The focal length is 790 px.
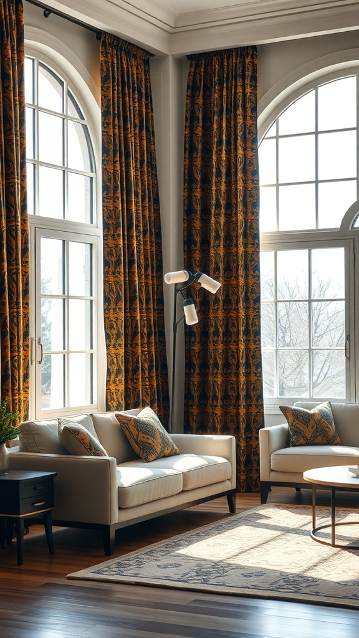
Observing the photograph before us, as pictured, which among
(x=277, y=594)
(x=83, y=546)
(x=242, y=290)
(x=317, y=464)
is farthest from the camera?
(x=242, y=290)

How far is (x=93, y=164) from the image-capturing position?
7.30 metres

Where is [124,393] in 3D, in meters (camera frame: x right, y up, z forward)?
(-0.49, -0.67, 7.12)

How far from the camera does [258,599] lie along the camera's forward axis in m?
4.01

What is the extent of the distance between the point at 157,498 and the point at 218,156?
3702 mm

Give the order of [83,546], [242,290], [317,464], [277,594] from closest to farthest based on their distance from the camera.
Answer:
[277,594] < [83,546] < [317,464] < [242,290]

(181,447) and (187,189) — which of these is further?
(187,189)

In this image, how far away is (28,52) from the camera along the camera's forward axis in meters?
6.43

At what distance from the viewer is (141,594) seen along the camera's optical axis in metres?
4.08

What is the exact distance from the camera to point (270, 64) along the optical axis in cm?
771

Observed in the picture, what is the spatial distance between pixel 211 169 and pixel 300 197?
35.7 inches

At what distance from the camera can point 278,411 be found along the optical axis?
7.66 meters

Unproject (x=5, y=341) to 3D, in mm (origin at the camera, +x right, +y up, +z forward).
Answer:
(-1218, -159, 5555)

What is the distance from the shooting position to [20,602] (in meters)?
3.97

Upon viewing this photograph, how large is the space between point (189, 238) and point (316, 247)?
125 cm

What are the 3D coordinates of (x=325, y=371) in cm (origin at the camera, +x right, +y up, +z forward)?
(139, -50, 757)

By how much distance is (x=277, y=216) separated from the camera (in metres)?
7.84

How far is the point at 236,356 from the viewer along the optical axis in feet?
25.0

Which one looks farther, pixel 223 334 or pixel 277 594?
pixel 223 334

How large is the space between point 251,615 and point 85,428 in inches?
79.0

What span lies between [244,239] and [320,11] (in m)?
2.15

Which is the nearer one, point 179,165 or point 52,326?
point 52,326

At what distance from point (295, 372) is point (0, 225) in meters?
3.41
